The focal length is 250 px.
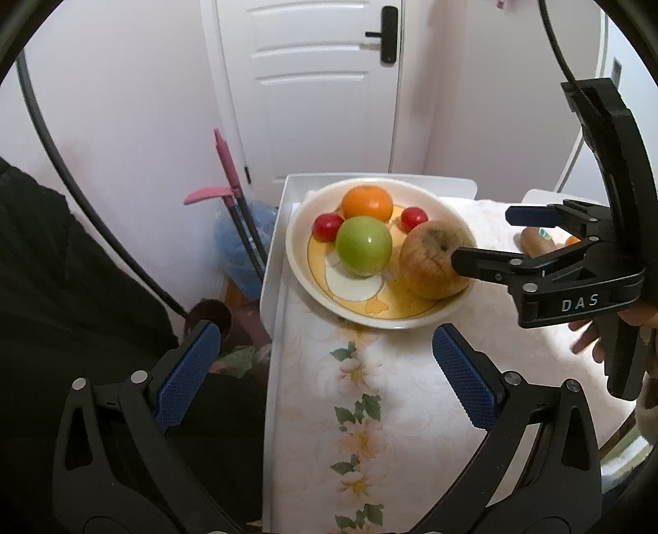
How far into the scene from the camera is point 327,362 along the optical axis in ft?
0.647

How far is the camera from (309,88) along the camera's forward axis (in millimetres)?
918

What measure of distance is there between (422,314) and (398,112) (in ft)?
3.490

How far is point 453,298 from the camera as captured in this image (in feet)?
0.661

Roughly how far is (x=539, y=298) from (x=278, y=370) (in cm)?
19.3

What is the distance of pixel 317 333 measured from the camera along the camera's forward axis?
21.3 centimetres

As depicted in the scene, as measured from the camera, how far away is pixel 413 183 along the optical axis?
31.2 cm

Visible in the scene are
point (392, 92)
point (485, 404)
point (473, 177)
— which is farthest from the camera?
point (392, 92)

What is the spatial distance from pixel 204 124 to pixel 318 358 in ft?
3.295

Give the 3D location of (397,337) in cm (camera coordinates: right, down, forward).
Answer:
(6.2, 7.6, 21.1)

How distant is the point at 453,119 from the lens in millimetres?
820

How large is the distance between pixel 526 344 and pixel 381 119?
1.086 metres

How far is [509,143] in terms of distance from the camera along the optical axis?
0.519 metres

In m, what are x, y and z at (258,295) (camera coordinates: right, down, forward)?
(-0.281, 0.179, 0.998)

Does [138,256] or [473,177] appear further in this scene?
[473,177]

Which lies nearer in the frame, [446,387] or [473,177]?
[446,387]

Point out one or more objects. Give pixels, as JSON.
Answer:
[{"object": "black jacket", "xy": [62, 267]}]

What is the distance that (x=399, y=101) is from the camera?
3.099 feet
